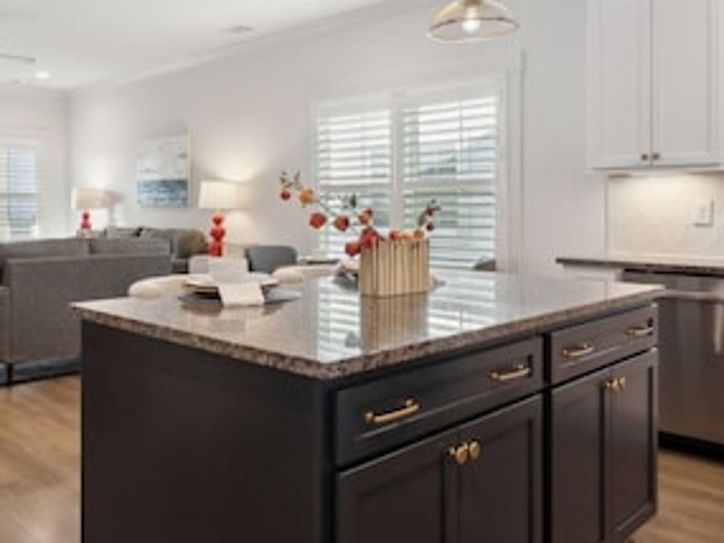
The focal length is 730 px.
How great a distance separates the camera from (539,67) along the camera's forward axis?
493 cm

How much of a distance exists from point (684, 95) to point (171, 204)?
17.4 ft

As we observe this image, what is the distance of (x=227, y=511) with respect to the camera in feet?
5.45

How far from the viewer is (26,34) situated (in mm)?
6278

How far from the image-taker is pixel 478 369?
75.1 inches

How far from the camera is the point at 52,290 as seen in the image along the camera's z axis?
4.90 metres

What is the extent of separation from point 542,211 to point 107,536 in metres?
3.69

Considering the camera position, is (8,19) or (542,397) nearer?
(542,397)

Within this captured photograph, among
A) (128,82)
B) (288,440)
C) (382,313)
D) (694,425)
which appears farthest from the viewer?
(128,82)

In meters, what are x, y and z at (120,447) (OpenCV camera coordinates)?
(-0.66, 0.48, 1.96)

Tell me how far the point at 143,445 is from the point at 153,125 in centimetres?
677

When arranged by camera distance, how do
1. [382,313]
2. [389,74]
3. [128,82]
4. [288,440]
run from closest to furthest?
[288,440], [382,313], [389,74], [128,82]

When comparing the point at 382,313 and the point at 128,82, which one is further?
the point at 128,82

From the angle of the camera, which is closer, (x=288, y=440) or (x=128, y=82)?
(x=288, y=440)

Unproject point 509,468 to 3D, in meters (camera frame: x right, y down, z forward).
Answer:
(0.37, 0.51, 2.04)

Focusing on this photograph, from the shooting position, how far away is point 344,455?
151cm

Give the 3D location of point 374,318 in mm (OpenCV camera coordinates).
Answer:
(22, 120, 1980)

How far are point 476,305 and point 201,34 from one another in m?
5.15

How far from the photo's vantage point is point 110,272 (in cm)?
524

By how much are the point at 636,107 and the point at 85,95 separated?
7.17 meters

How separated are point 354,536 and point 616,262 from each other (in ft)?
10.0

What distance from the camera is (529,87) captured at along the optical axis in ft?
16.3

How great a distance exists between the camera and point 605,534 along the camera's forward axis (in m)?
2.57
